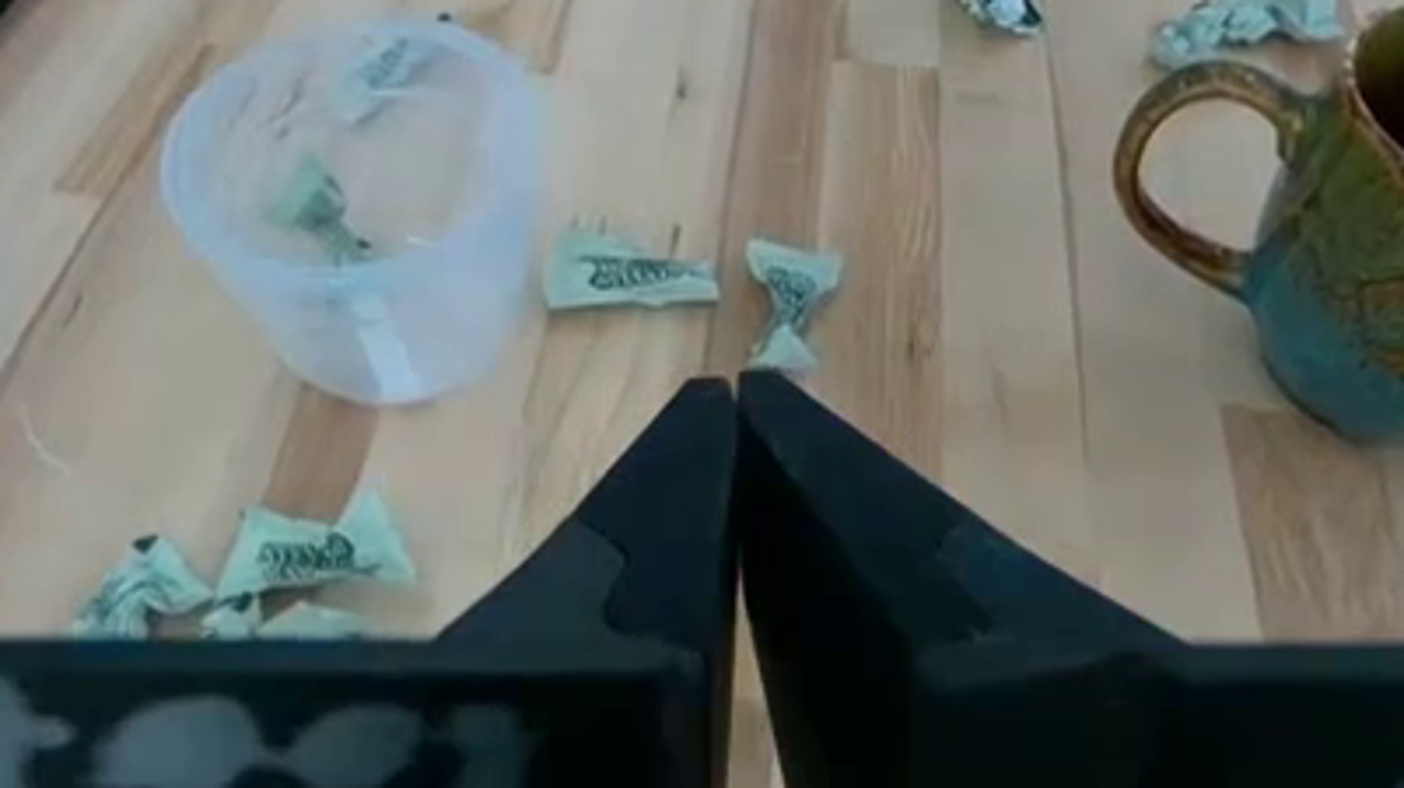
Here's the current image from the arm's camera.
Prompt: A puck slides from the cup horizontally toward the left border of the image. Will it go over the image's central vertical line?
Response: no

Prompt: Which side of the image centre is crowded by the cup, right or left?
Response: left

